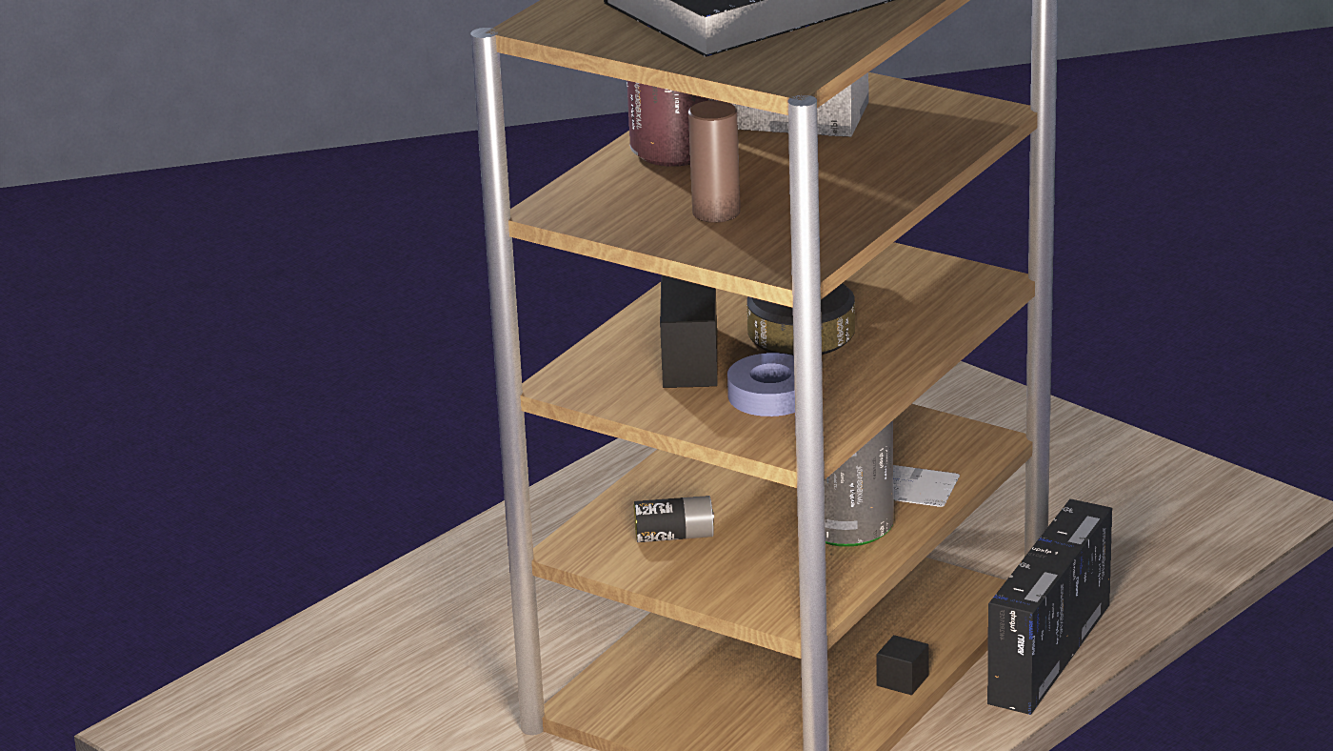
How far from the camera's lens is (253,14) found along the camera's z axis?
19.057 feet

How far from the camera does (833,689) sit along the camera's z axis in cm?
269.4

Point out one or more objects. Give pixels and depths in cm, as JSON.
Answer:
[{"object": "box", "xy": [1048, 606], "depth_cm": 266.1}, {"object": "cylinder", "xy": [714, 161], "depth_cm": 242.2}]

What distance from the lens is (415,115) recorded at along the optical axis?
5961mm

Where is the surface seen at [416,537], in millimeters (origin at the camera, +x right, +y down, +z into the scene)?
(-359, 233, 4729)

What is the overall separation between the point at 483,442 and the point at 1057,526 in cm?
230.5

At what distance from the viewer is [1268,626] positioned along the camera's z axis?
4.435 metres

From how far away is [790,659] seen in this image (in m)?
2.737

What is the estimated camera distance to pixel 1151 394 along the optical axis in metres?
5.021

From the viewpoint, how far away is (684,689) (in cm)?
270.3

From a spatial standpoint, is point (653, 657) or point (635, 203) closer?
point (635, 203)

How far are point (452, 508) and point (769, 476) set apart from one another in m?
2.405

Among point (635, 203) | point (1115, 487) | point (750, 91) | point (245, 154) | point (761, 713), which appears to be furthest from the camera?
point (245, 154)

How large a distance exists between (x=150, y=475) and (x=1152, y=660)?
2.463 meters

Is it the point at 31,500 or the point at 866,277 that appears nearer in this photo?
the point at 866,277

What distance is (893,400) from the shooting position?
2.503 meters

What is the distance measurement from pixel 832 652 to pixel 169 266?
118.05 inches

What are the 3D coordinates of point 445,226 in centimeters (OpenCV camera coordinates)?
(-38.0, -25.6, 564.4)
